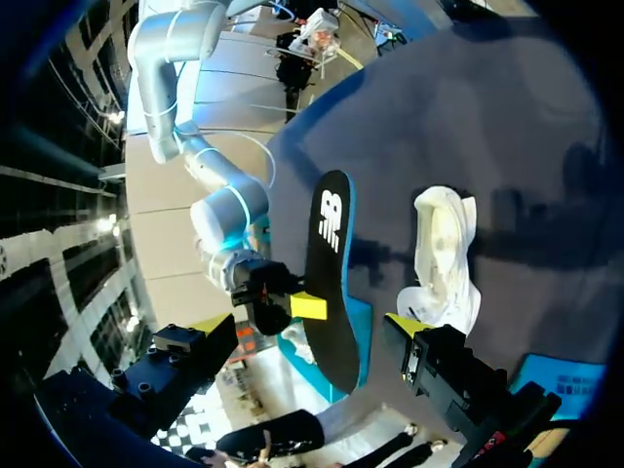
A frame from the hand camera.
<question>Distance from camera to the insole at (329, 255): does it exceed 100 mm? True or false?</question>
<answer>true</answer>
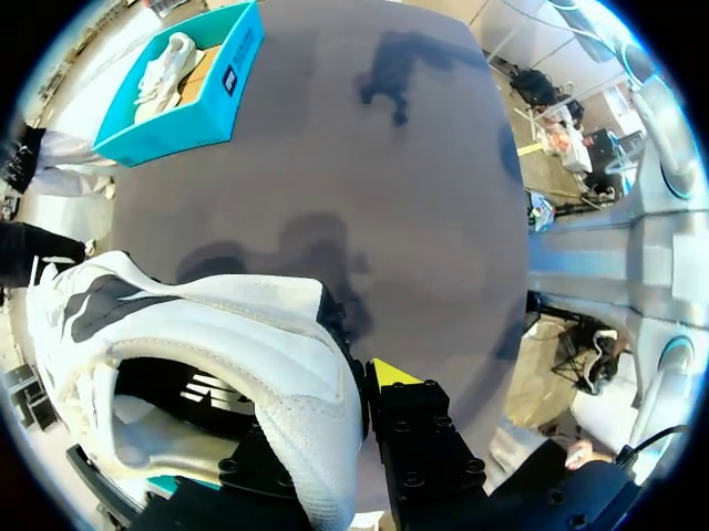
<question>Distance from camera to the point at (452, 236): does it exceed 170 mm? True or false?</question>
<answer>true</answer>
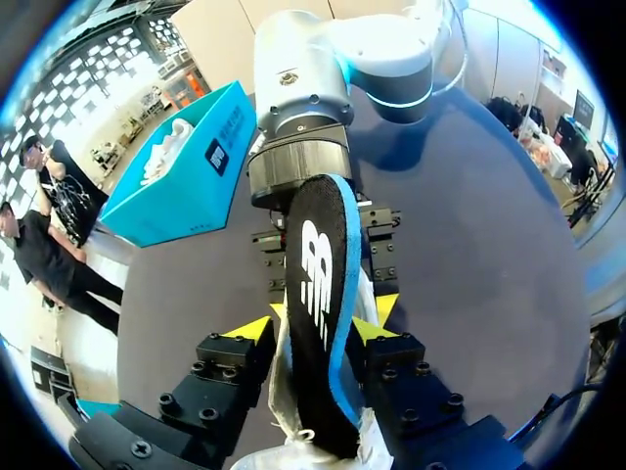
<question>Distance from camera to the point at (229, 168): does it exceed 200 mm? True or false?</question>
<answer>true</answer>
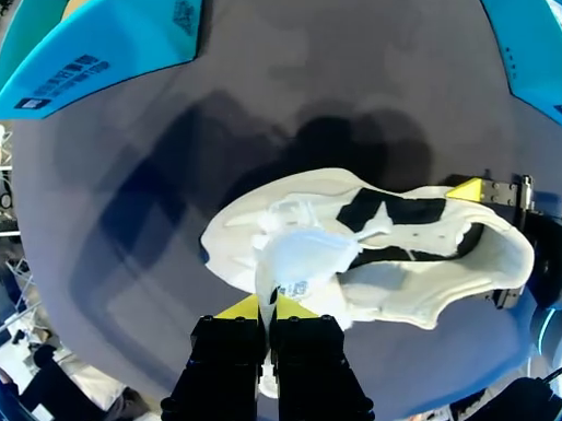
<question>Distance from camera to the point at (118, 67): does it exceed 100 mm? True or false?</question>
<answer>true</answer>
